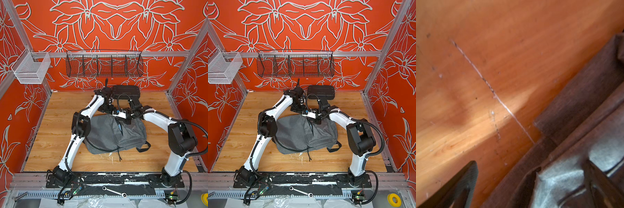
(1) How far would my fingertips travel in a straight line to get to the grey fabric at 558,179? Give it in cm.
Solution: 3.4
